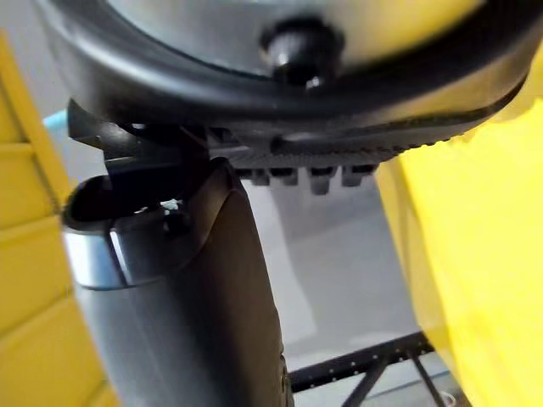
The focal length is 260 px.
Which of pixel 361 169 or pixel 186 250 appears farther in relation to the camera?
pixel 361 169

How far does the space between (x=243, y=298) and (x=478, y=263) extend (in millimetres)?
286

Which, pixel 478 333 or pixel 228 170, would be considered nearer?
pixel 228 170

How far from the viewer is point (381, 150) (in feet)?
0.254

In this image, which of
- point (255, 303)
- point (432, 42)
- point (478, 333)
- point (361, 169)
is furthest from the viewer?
point (478, 333)

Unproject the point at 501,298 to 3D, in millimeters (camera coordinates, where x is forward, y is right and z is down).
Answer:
(233, 205, 84)

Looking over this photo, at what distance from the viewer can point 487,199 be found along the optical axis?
0.208 meters

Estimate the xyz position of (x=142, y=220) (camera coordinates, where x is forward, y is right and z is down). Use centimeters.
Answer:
(4.6, -2.4, 0.2)

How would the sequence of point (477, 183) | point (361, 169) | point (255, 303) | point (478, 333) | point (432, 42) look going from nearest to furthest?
1. point (432, 42)
2. point (255, 303)
3. point (361, 169)
4. point (477, 183)
5. point (478, 333)

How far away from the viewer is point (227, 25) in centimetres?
4.4

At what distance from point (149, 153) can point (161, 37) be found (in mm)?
21

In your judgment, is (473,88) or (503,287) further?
(503,287)

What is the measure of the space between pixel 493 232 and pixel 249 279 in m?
0.241

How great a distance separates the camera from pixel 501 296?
23.2cm

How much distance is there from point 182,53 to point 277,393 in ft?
0.299

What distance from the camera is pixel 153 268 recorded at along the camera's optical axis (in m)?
0.047

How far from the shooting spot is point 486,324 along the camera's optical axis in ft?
0.914

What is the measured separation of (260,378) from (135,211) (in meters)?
0.051

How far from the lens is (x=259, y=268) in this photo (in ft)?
0.230

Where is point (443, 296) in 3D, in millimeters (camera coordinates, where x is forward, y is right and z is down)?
(386, 250, 134)

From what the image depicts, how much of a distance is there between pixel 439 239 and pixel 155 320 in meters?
0.367

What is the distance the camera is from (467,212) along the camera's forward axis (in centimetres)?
24.5

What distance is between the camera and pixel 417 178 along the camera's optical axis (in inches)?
13.35
